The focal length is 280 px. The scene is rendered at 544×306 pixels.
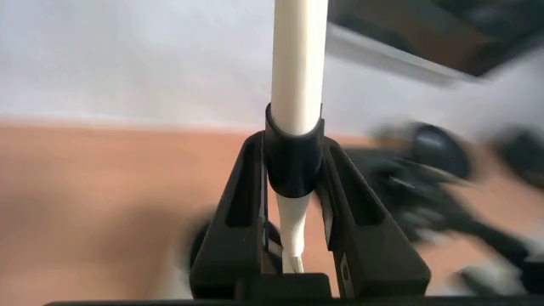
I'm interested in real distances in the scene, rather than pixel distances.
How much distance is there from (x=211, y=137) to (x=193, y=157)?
108mm

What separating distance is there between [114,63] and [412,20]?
685mm

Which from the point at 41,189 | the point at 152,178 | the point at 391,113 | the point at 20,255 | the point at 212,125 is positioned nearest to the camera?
the point at 20,255

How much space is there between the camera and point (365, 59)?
0.872m

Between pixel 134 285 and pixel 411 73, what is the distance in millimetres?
1082

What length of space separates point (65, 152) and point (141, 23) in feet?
0.969

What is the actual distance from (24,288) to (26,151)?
0.262m

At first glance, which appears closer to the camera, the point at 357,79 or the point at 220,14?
the point at 220,14

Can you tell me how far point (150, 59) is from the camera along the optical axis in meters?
0.596

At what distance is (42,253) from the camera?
39.6cm

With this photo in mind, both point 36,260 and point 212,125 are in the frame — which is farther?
point 212,125

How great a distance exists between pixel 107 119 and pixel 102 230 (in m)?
0.305

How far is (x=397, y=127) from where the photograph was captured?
1.300m

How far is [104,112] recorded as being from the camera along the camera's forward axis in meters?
0.647

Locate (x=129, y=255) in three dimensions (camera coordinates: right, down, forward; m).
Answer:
(-0.231, 0.161, 0.447)

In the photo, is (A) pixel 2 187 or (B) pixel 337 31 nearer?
(A) pixel 2 187

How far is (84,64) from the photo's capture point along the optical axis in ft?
1.806

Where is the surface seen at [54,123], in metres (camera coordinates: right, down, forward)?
(-0.455, -0.072, 0.573)

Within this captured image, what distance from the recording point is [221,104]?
2.537ft

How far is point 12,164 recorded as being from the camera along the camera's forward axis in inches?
18.53

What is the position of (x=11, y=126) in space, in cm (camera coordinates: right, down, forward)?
(-50.0, -6.1, 52.4)

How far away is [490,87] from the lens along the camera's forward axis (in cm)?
128.1

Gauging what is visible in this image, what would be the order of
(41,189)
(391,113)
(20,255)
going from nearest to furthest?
(20,255), (41,189), (391,113)
